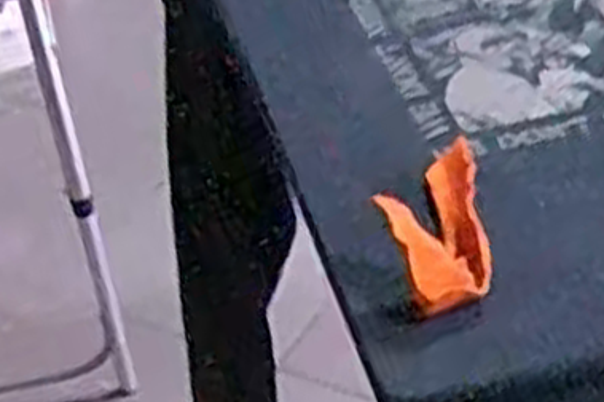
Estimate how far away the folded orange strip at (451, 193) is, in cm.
49.2
